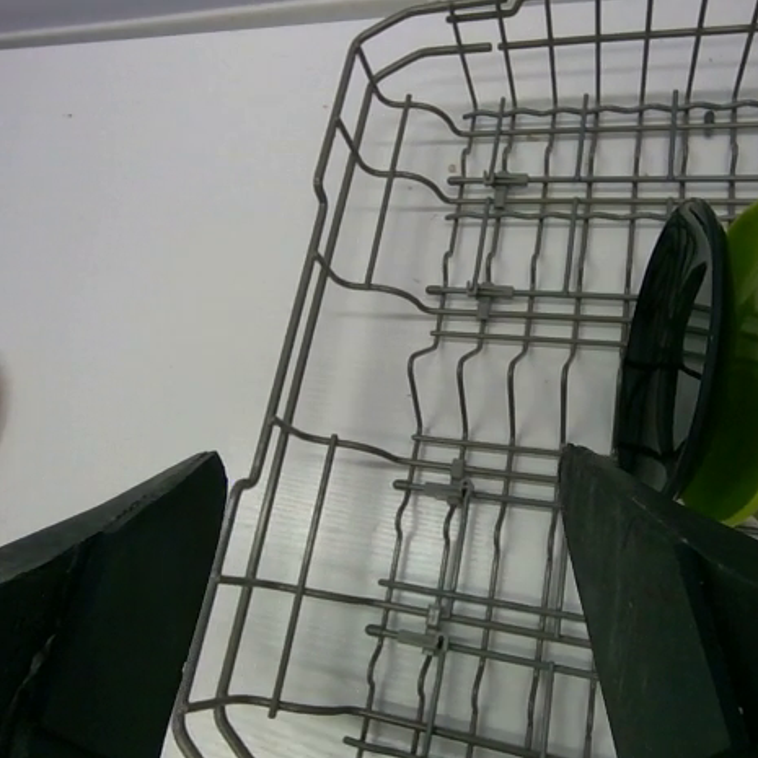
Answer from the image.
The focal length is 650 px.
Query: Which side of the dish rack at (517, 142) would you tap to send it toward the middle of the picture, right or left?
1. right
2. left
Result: 1.
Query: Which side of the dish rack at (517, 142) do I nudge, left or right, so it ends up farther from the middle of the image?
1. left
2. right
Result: 1.
